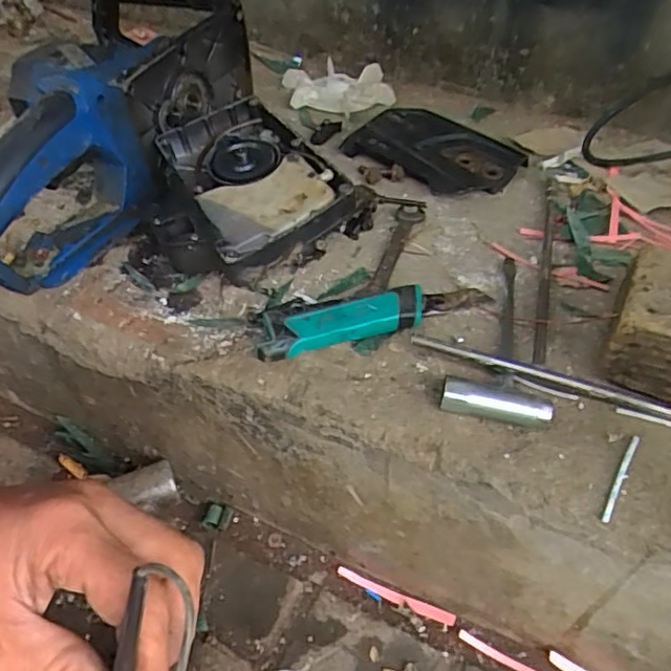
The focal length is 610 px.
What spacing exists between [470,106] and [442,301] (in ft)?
1.24

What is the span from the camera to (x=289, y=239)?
503 millimetres

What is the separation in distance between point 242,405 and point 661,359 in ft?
0.92

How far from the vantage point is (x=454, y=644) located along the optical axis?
0.48 metres

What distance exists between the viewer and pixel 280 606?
49.2 cm

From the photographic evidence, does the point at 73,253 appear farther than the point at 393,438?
Yes

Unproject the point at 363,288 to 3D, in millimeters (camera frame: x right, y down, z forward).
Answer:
(23, -38, 500)

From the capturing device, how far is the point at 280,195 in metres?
0.51

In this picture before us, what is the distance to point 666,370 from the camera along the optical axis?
385mm

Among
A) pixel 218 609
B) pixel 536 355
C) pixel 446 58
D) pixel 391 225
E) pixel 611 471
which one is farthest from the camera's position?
pixel 446 58

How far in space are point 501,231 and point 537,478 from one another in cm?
25.9

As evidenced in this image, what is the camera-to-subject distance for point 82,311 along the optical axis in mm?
517

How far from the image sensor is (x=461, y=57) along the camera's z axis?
0.73 meters

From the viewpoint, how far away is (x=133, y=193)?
593 millimetres

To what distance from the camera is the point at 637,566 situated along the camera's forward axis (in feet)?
1.18

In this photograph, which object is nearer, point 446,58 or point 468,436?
point 468,436

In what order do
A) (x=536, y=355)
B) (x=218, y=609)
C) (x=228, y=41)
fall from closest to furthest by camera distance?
(x=536, y=355)
(x=218, y=609)
(x=228, y=41)

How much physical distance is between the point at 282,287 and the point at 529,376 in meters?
0.21

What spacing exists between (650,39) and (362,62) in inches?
13.64

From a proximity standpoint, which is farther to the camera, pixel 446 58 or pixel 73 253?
pixel 446 58

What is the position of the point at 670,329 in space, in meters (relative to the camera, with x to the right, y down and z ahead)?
(0.203, -0.004, 0.371)

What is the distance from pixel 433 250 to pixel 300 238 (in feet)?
0.39

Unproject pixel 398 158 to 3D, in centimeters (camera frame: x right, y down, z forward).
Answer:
(6.5, -18.0, 62.4)
